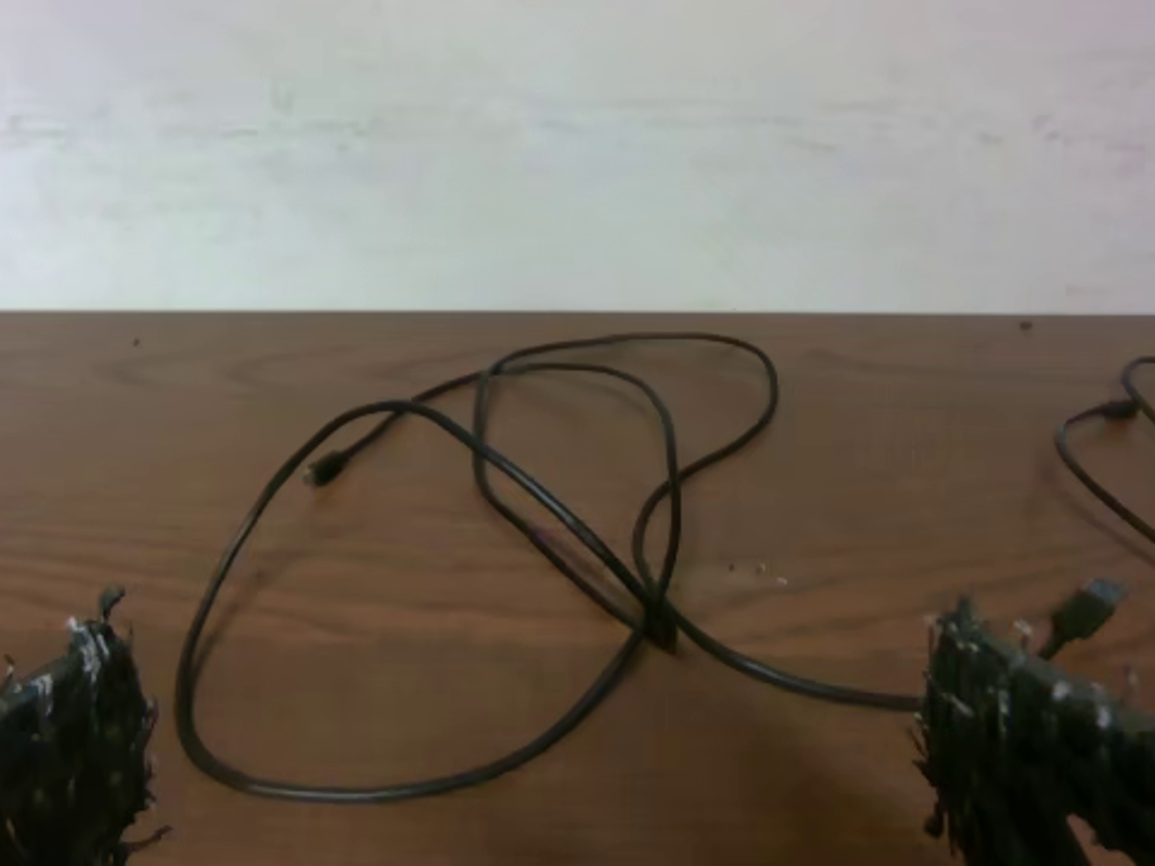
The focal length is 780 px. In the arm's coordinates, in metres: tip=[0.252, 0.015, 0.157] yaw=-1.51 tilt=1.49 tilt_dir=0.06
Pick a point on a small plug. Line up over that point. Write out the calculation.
Small plug: at (1086, 612)
Where the gripper would land: below the image
Gap right in the image ≈ 0.219 m
Gap up in the image ≈ 0.170 m
Image right, in the arm's axes = (cos(yaw), sin(yaw)) = (cos(-1.51), sin(-1.51)) = (0.061, -0.998)
Image up, in the arm's axes = (-sin(yaw), cos(yaw)) = (0.998, 0.061)
Move = gap right × image right + gap up × image up = 0.219 × (0.061, -0.998) + 0.170 × (0.998, 0.061) = (0.183, -0.208) m
Goal = tip + move = (0.252, 0.015) + (0.183, -0.208) = (0.435, -0.193) m
Distance to move = √(0.183² + (-0.208)²) = 0.277 m
Lined up before the move (within 0.02 m)? 0.277 ≥ 0.02, so no
